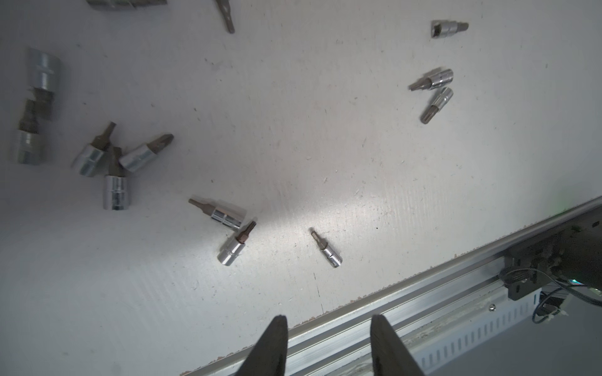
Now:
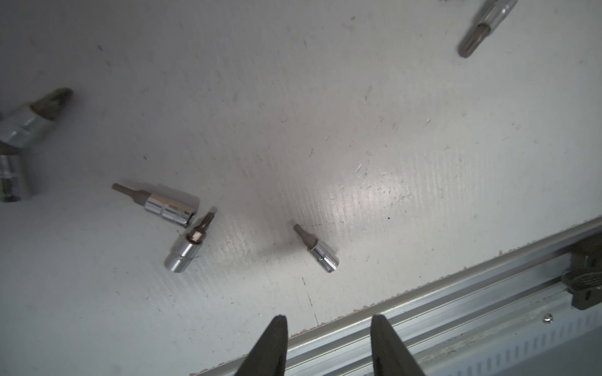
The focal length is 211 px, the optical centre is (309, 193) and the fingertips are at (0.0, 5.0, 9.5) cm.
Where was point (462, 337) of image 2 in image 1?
[431, 324]
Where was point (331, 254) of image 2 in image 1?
[337, 254]
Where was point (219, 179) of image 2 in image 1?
[261, 197]
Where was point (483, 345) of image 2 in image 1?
[447, 330]
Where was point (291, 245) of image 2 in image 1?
[307, 247]
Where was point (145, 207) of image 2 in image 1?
[211, 216]
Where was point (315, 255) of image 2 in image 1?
[325, 255]
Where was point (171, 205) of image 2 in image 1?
[229, 215]
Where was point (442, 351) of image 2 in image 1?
[417, 335]
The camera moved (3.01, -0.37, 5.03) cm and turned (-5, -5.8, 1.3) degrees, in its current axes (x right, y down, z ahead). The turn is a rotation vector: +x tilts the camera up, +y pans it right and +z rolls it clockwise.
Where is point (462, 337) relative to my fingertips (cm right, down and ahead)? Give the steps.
Match in image 1: (431, 324)
Lens distortion: small
With the camera's turn undone = (431, 324) rotated by (5, 5.8, -1.3) degrees = (457, 304)
Disparity in y = 304 − 337 = -33 px
Pixels from centre = 304 − 193 = 111 px
Depth = (focal length × move down − pixels from centre × move ahead) ÷ disparity = (211 × (-0.37) − 111 × 5.03) ÷ (-33) = (-78.07 − 558.33) ÷ (-33) = -636.4 ÷ (-33) = 19.3 cm
Right of the camera ≈ 14.0 cm
Down from the camera ≈ 12.3 cm
From the fingertips = (right, down, depth) − fingertips = (14.0, 12.3, 19.3) − (0.0, 5.0, 9.5) = (14.0, 7.3, 9.8) cm
Between the fingers? no
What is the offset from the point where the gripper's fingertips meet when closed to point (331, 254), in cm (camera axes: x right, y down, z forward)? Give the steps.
Match in image 1: (337, 254)
Lens distortion: small
With the camera's turn undone = (337, 254) rotated by (5, 5.8, -1.3) degrees = (359, 235)
Disparity in x = 359 − 331 = 28 px
Pixels from centre = 359 − 309 = 50 px
Depth = (focal length × move right − pixels from centre × move ahead) ÷ disparity = (211 × 3.01 − 50 × 5.03) ÷ 28 = (635.11 − 251.5) ÷ 28 = 383.61 ÷ 28 = 13.7 cm
Right of the camera ≈ 1.4 cm
Down from the camera ≈ 3.7 cm
From the fingertips = (right, down, depth) − fingertips = (1.4, 3.7, 13.7) − (0.0, 5.0, 9.5) = (1.4, -1.3, 4.2) cm
Between the fingers? no
